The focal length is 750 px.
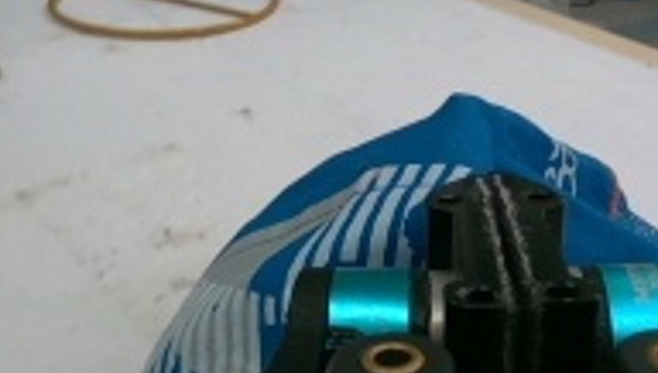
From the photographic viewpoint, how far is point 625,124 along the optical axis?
393 mm

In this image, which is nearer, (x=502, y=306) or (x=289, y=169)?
(x=502, y=306)

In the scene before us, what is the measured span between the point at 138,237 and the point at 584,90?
271mm

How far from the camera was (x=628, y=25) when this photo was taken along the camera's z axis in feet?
8.452

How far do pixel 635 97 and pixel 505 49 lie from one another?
0.321ft

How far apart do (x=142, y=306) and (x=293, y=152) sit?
0.405 ft

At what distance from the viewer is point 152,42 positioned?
0.491 meters

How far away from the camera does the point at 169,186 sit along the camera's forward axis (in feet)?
1.112

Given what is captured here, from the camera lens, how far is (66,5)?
21.66 inches

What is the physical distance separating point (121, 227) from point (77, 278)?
1.36 inches

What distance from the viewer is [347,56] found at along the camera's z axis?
477 mm

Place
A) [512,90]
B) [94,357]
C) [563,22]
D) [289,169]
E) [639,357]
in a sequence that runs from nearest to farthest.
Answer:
[639,357] → [94,357] → [289,169] → [512,90] → [563,22]

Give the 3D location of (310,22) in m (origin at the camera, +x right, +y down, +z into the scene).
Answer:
(-0.011, -0.115, 0.531)

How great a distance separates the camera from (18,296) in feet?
0.898

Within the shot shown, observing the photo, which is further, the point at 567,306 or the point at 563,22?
the point at 563,22

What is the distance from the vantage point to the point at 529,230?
10.0 centimetres

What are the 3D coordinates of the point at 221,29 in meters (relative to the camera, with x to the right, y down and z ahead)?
(-0.069, -0.104, 0.507)

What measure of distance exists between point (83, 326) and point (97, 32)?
0.290 metres

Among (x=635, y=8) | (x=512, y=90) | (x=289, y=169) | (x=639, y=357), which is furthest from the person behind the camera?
(x=635, y=8)

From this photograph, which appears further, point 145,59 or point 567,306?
point 145,59

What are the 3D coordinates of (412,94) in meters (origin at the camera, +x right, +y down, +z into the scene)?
(0.049, -0.053, 0.426)

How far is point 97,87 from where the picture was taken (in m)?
0.430

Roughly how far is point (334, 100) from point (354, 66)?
55 mm
